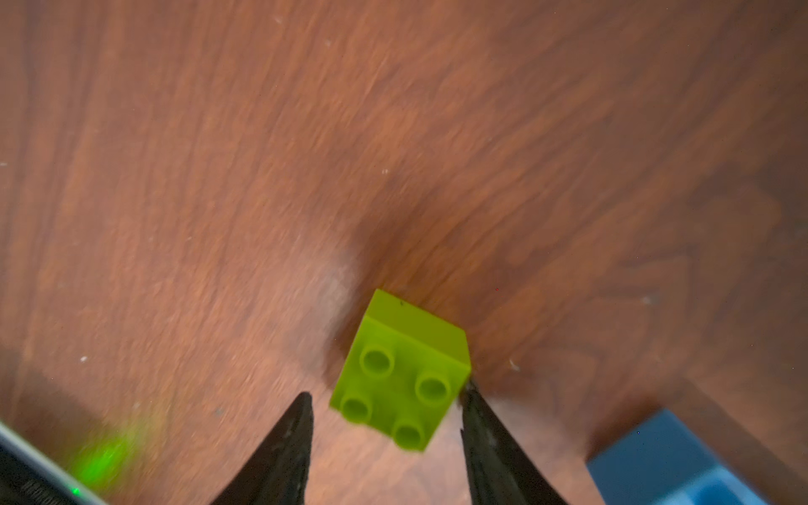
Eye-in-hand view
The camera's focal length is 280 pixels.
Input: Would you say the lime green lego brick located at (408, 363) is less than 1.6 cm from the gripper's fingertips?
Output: No.
